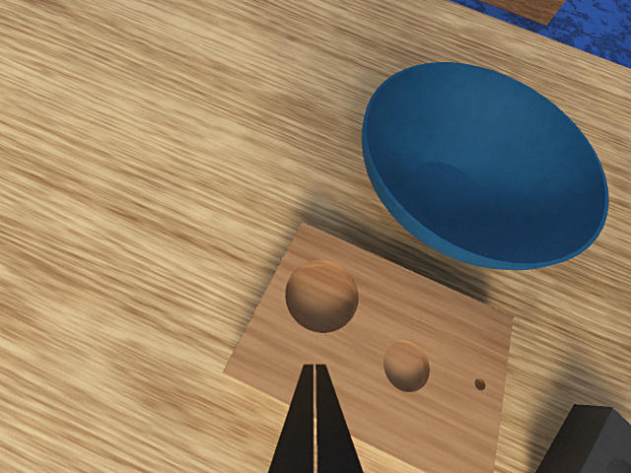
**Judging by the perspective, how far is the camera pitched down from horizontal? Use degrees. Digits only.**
64

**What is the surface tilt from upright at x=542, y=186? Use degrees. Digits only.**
44

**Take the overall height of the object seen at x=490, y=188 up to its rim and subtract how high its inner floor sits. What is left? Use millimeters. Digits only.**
62

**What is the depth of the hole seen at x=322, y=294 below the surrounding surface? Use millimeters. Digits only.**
14

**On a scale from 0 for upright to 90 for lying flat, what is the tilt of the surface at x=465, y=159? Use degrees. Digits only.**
60

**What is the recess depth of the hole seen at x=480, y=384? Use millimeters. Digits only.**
4

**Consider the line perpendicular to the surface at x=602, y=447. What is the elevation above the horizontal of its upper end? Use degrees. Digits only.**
90

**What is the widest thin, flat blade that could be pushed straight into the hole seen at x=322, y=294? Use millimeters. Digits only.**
50

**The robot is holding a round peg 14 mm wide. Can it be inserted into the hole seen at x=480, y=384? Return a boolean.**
False

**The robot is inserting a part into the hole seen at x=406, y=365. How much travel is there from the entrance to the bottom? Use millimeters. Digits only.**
7

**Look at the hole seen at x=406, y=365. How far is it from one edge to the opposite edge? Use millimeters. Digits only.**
30

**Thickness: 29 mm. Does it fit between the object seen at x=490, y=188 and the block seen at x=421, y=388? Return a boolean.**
False

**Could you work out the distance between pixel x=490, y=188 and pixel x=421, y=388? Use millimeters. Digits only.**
200

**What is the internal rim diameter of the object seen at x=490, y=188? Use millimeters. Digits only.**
186

